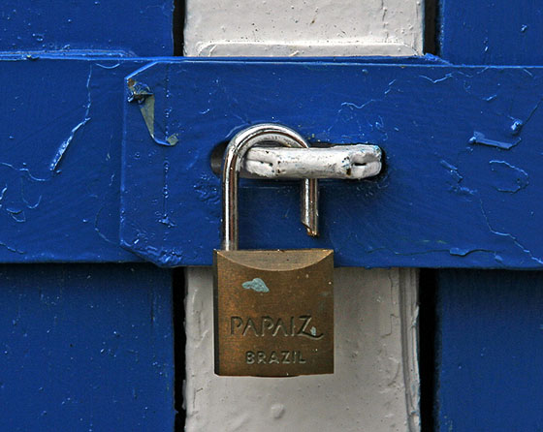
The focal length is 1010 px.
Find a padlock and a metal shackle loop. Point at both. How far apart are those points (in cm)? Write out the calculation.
Padlock: at (271, 287), depth: about 29.6 cm
Metal shackle loop: at (234, 177), depth: about 29.9 cm
Difference across the image: about 3.4 cm
Depth difference = 29.9 - 29.6 = 0.3 cm
Straight-line distance = sqrt(difference across the image^2 + depth difference^2) = sqrt(3.4^2 + 0.3^2) = 3.4 cm
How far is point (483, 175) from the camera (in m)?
0.307
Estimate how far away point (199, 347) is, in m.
0.334
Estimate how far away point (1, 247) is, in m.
0.315
